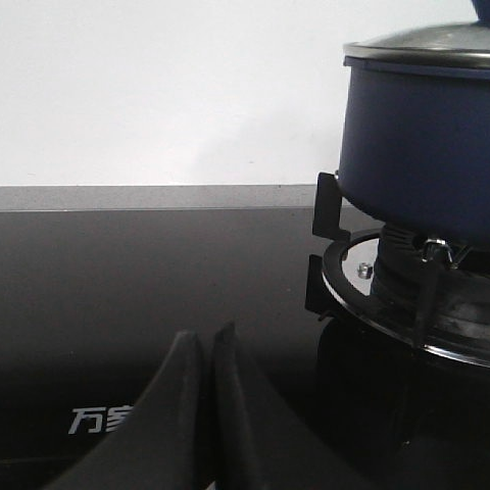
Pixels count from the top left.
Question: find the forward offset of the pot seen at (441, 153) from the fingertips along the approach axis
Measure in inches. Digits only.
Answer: 5.6

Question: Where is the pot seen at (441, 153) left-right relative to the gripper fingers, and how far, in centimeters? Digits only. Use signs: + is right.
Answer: 11.5

